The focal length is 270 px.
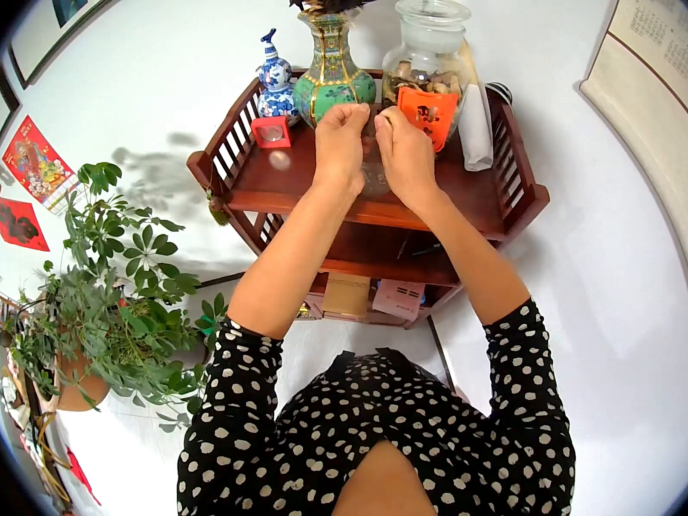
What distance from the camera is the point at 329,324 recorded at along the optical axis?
4.939 ft

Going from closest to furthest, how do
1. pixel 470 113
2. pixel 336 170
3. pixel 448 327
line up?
pixel 336 170
pixel 470 113
pixel 448 327

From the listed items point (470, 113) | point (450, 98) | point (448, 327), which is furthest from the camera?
point (448, 327)

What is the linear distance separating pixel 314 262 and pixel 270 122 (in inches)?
12.46

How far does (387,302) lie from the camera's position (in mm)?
801

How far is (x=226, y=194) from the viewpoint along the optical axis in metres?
0.438

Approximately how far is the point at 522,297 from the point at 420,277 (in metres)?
0.384

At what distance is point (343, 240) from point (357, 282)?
27.9 cm

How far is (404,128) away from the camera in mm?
276

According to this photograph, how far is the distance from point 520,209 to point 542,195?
0.050m

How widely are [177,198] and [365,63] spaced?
0.884 m

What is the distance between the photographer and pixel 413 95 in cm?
33.7

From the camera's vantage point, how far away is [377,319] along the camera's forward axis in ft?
4.064

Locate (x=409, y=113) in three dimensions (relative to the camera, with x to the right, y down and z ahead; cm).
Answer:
(10.1, -22.6, 35.9)

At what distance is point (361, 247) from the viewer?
670 mm

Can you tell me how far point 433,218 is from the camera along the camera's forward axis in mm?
307

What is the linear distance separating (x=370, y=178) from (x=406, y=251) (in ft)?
1.126

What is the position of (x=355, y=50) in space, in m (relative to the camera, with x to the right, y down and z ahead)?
(0.020, -0.527, 0.520)

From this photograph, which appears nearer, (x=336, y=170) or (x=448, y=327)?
(x=336, y=170)

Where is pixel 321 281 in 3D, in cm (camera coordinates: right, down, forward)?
(-8.0, 8.1, 91.9)

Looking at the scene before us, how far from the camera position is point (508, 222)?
369 millimetres

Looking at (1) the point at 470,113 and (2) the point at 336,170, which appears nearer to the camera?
(2) the point at 336,170
